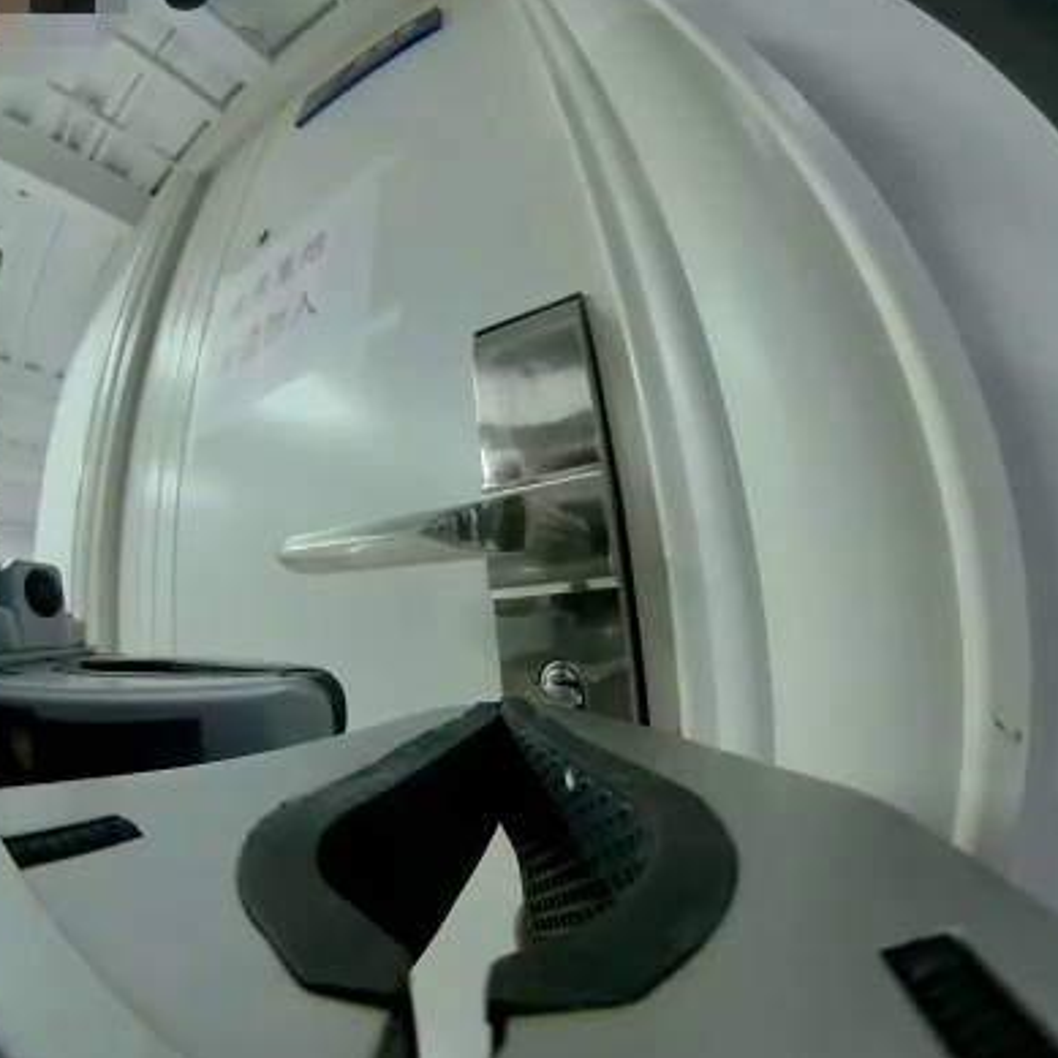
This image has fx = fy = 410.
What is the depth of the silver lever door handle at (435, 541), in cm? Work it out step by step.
True size ~ 15.8 cm
Opposite edges: (281, 562), (608, 519)
Apparent size = sqrt((608 - 281)**2 + (562 - 519)**2) = 330 px
Distance from the camera = focal length * true size / apparent size = 410 * 15.8 / 330 = 19.6 cm
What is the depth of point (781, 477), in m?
0.12
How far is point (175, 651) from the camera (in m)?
0.38
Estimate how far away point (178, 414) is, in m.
0.47
